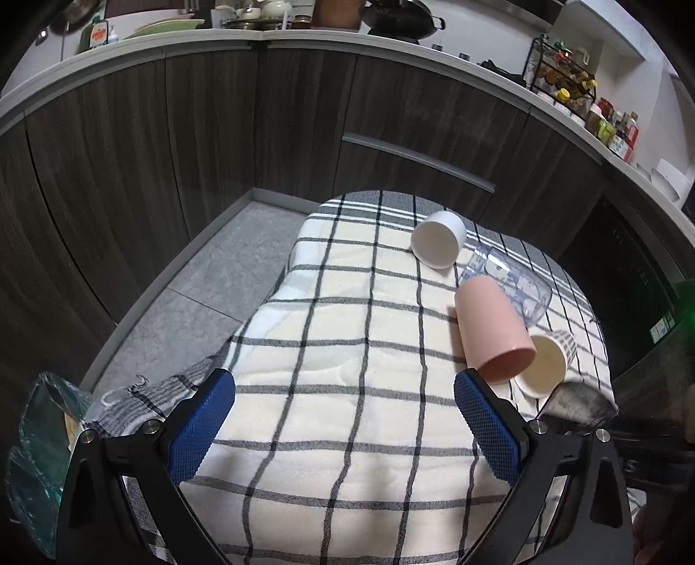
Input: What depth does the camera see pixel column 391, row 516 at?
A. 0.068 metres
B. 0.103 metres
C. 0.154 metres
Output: C. 0.154 metres
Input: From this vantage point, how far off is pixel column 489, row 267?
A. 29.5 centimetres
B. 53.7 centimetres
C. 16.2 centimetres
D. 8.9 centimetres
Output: A. 29.5 centimetres
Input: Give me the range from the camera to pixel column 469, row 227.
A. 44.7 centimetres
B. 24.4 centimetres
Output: A. 44.7 centimetres
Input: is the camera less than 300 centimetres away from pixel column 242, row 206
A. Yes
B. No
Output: A. Yes
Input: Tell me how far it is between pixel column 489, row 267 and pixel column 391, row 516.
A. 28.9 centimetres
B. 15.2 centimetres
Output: A. 28.9 centimetres
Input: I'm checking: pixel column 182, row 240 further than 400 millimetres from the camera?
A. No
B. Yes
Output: B. Yes
